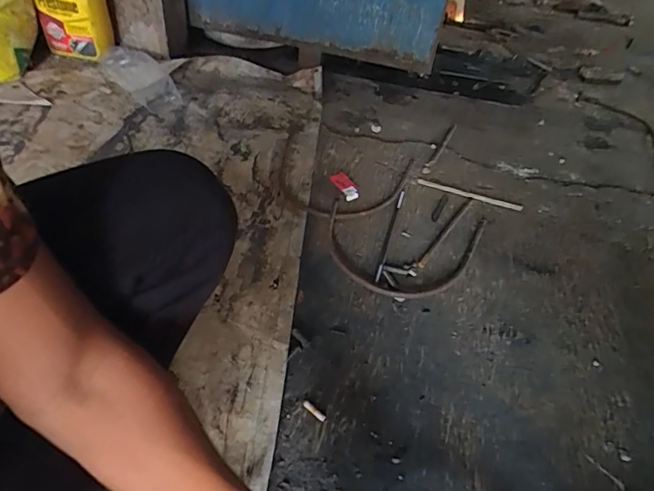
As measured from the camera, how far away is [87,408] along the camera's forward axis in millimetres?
315

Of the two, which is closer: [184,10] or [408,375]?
[408,375]

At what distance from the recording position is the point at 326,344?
737mm

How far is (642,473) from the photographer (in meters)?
0.618

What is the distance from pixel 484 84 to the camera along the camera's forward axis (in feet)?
4.588

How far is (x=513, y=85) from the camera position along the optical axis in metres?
1.395

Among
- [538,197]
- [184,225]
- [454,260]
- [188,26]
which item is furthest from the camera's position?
[188,26]

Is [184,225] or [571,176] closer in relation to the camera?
[184,225]

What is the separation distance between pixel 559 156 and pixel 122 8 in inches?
50.42

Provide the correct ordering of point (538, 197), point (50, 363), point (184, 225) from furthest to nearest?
point (538, 197) > point (184, 225) > point (50, 363)

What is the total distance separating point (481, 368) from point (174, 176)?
0.554 meters

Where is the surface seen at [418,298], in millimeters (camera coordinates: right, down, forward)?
(156, 90, 794)

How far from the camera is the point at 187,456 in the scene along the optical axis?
0.348 metres

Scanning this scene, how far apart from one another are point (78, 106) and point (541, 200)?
113.0 centimetres

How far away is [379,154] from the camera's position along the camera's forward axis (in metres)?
1.095

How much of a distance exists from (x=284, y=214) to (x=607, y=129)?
90.8cm

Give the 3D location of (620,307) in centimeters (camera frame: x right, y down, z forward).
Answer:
(51.3, 10.8, 80.9)

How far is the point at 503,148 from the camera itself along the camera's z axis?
3.873ft

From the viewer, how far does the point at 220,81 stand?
1.347 meters

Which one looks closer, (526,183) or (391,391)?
(391,391)

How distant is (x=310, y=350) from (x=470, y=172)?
594mm

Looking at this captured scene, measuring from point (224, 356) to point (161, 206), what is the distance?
0.381 m

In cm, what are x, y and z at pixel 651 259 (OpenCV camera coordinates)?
(63.1, 2.7, 90.1)
